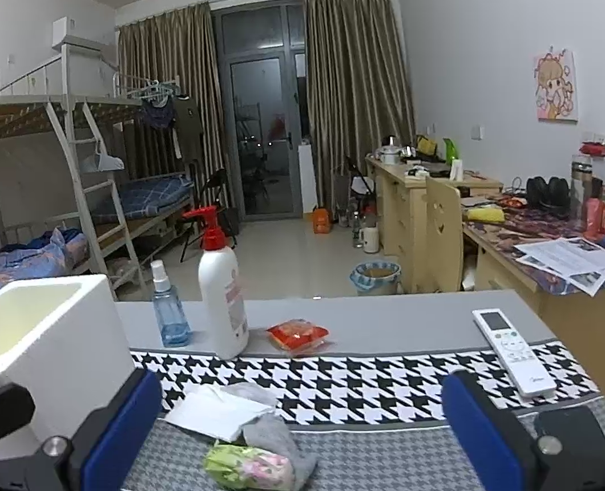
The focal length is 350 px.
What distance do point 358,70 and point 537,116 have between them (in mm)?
2578

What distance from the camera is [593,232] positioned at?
0.80 metres

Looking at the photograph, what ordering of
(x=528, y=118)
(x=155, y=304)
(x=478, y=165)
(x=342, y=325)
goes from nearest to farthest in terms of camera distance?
(x=155, y=304), (x=342, y=325), (x=528, y=118), (x=478, y=165)

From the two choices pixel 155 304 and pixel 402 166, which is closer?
pixel 155 304

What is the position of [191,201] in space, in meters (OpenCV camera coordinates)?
(-1.236, -0.503, 3.763)

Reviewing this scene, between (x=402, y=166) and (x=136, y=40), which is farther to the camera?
(x=136, y=40)

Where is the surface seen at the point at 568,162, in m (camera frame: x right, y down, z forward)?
(1.066, -0.357, 1.080)

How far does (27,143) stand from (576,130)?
3.67 meters

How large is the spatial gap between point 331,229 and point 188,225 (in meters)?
1.54

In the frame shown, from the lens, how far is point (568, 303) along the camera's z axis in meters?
0.56

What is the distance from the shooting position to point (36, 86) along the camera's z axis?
7.385 ft

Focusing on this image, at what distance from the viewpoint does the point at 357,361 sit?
1.376ft

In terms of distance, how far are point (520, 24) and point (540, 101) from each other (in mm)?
414

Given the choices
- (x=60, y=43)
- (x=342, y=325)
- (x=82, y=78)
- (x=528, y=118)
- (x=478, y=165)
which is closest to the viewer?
(x=342, y=325)

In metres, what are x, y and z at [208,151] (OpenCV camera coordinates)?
(-1.058, -1.080, 3.784)

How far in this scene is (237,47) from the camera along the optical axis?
3.60 meters

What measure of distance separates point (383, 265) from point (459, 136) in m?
1.19

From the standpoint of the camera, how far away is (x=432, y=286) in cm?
143.7

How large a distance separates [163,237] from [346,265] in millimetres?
1833

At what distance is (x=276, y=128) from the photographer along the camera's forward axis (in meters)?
3.87

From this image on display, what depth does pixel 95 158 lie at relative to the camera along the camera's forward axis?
1.93 metres

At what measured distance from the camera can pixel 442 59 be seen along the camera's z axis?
92.70 inches

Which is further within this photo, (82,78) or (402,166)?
(82,78)
